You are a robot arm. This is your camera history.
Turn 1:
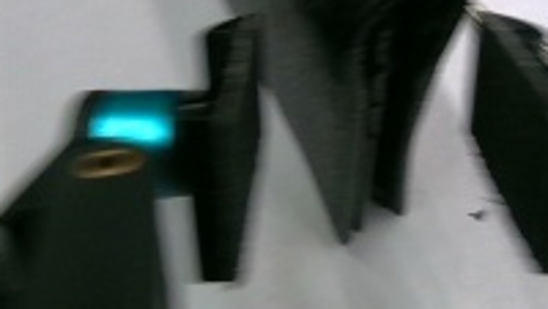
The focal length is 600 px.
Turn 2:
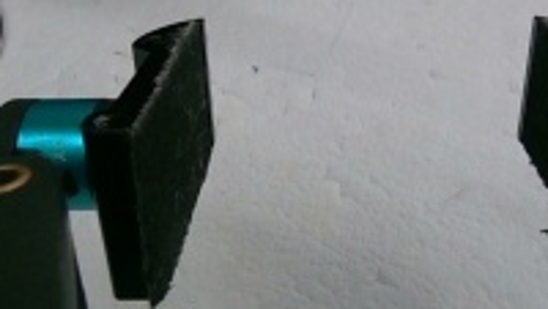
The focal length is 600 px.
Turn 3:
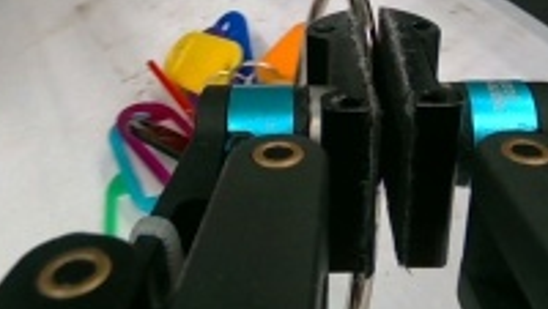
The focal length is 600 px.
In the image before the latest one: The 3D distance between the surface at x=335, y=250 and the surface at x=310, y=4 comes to 3.5 in.
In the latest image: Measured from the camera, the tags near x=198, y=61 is 8.4 in away.
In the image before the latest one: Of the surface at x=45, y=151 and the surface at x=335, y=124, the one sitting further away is the surface at x=335, y=124.
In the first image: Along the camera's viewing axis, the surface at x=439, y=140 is 6.1 in out.
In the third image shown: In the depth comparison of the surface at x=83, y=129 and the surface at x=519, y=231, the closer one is the surface at x=519, y=231.
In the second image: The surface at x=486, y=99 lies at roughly 6.8 in from the camera.
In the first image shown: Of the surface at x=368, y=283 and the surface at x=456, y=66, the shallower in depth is the surface at x=368, y=283.
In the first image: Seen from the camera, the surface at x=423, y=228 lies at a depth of 5.7 in.
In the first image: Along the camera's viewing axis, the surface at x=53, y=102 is 7.0 in out.
